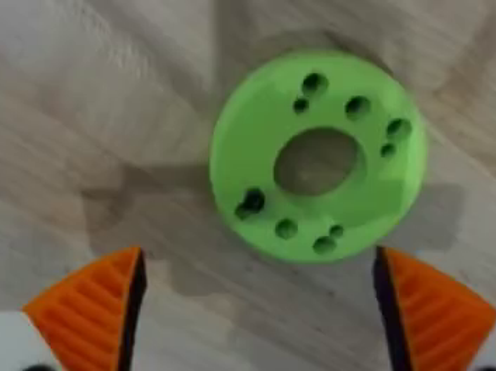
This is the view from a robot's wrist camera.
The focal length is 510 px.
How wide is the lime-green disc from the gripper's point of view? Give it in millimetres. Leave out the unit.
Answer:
86
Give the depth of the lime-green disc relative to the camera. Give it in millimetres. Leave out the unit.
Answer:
194
